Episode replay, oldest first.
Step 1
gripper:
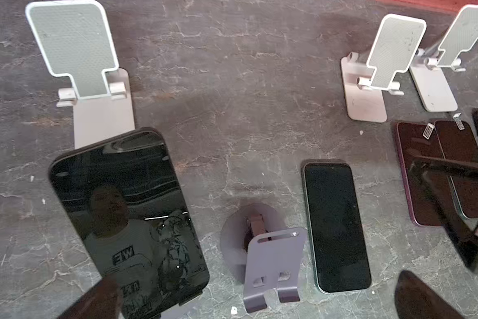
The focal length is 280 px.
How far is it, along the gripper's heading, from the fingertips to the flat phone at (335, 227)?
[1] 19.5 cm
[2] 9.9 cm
[1]
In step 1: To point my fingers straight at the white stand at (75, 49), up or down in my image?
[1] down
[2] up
[2]
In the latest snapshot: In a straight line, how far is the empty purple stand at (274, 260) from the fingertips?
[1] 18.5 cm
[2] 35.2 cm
[1]
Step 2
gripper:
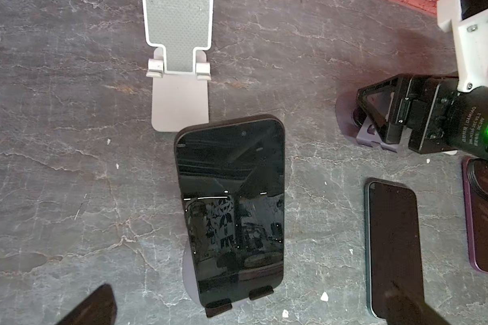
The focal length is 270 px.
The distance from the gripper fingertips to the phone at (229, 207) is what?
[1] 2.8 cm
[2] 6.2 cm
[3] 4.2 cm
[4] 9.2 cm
[4]
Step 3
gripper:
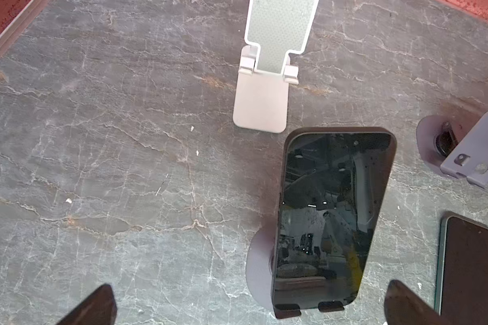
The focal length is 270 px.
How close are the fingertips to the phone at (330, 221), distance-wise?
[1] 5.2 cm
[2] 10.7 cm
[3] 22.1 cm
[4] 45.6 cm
[2]
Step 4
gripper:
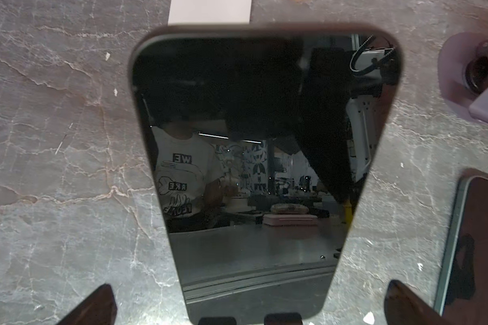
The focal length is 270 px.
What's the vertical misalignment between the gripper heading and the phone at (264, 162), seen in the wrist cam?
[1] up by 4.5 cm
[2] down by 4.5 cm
[1]
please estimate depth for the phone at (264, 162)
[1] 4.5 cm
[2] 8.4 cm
[2]
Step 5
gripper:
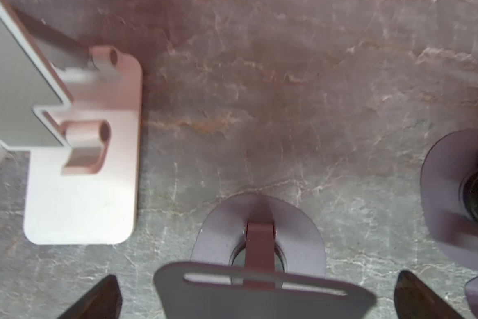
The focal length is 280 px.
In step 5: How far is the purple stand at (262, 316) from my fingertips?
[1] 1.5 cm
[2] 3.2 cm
[1]
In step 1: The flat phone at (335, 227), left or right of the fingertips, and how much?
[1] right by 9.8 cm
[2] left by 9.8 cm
[1]
